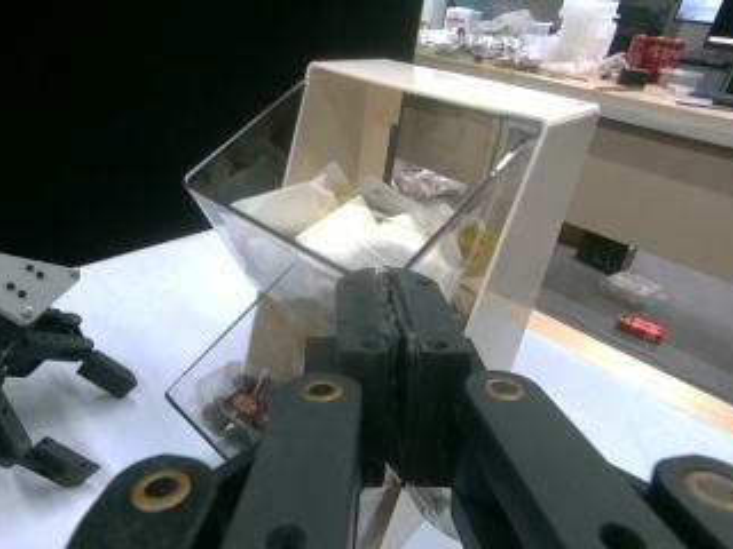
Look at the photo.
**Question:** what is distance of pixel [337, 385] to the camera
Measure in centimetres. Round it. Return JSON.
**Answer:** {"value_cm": 7}

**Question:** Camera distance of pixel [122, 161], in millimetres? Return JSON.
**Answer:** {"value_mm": 789}

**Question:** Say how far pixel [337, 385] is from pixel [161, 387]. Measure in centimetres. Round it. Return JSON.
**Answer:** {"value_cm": 36}

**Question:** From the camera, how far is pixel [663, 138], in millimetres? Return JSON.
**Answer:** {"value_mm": 1370}

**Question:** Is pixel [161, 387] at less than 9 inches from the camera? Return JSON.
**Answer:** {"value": false}

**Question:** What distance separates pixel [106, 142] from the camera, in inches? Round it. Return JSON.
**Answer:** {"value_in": 30}

